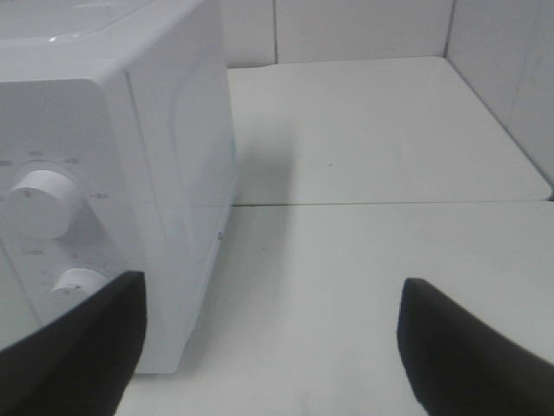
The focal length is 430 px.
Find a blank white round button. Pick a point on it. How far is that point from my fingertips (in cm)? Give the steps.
Where the fingertips would meet: at (278, 304), depth ≈ 12.0 cm
Blank white round button: at (45, 201), depth ≈ 23.9 cm
Forward = object depth − fingertip depth = 23.9 − 12.0 = 11.9 cm
Right of the fingertips ≈ -12.7 cm
Down from the fingertips ≈ -2.6 cm
Total distance = √(forward² + right² + down²) = √(11.9² + (-12.7)² + (-2.6)²) = 17.6 cm
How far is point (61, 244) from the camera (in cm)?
27.7
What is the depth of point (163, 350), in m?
0.328
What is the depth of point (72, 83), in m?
0.221
